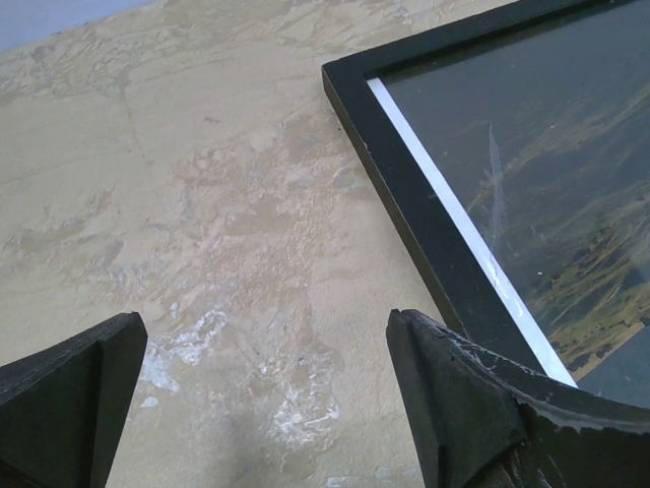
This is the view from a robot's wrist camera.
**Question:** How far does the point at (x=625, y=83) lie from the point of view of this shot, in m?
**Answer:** About 0.262 meters

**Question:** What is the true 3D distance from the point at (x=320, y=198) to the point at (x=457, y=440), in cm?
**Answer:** About 16.4 centimeters

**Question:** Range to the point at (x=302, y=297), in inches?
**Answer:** About 8.5 inches

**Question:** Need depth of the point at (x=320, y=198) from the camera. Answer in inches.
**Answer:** About 9.7 inches

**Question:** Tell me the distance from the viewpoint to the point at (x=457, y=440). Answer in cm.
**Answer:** About 10.1 centimeters

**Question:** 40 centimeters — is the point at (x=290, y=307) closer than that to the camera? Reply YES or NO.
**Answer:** YES

